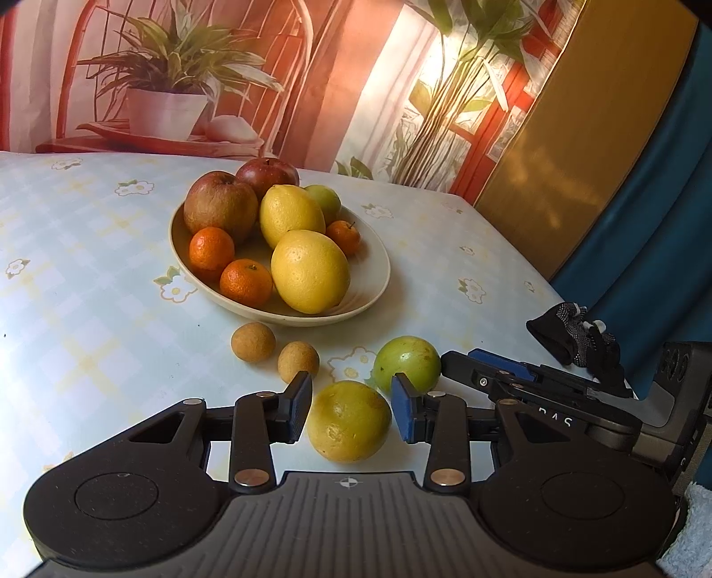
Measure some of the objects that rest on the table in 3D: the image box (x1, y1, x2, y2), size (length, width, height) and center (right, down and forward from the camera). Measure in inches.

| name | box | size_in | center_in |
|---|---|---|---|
| small brown round fruit | [231, 322, 276, 363] | [1.0, 0.8, 0.9] | [-2.6, 1.5, 7.9] |

